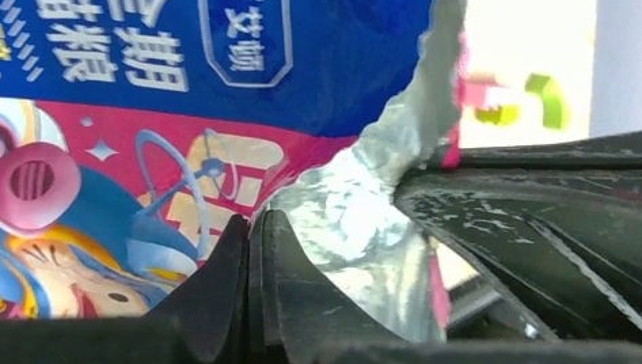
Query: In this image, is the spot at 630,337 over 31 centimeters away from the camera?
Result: No.
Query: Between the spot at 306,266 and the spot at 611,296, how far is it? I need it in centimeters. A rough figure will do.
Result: 11 centimeters.
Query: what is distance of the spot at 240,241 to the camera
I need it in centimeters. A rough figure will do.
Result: 12 centimeters.
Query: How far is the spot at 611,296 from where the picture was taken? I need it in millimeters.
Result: 173 millimeters.
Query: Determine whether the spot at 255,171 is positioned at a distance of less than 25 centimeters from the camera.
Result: Yes.
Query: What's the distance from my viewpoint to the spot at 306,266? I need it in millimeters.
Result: 106 millimeters.
